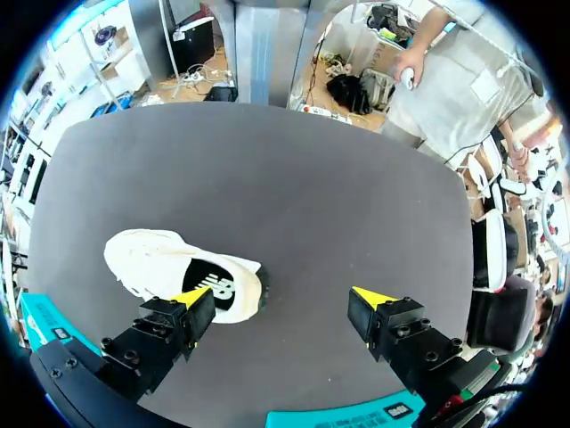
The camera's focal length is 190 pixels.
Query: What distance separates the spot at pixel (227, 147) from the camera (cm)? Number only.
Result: 34.3
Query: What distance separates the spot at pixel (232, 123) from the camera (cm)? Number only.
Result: 36.0
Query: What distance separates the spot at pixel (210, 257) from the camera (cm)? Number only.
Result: 21.8
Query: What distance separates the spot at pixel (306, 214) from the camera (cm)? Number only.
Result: 32.7
